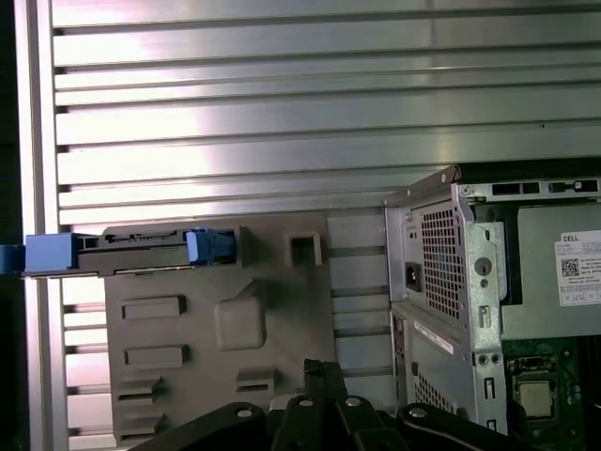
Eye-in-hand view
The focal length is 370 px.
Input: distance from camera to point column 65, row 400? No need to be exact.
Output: 36 cm
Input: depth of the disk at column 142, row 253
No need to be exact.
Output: 21 cm
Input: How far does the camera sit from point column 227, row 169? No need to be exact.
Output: 37 cm
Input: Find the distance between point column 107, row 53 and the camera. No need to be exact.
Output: 37 cm
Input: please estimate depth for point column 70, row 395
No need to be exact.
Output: 36 cm
